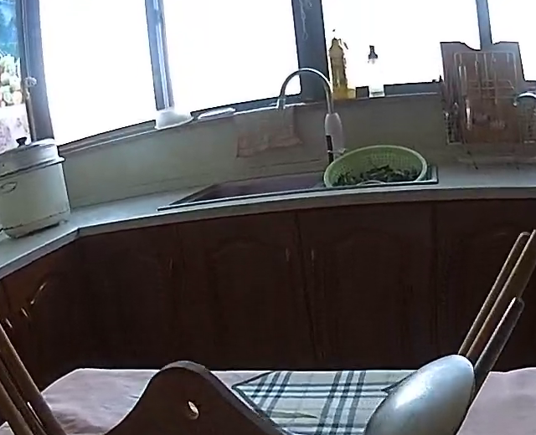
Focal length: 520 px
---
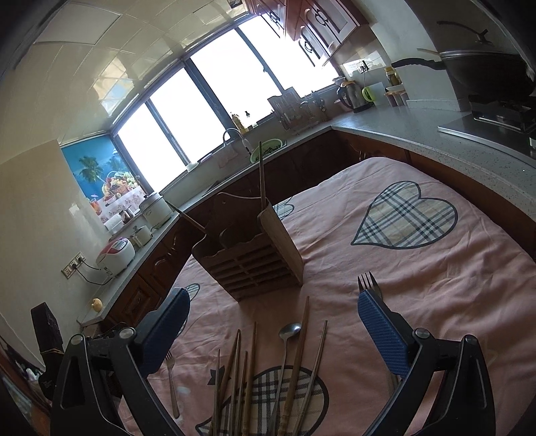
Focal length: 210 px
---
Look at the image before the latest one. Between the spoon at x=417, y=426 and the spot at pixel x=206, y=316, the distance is 1.39 metres.
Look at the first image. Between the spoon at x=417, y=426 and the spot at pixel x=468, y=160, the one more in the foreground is the spoon at x=417, y=426.
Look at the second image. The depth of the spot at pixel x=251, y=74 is 1.62 metres.
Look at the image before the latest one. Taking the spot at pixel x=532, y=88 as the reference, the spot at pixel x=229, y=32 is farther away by 0.50 metres.
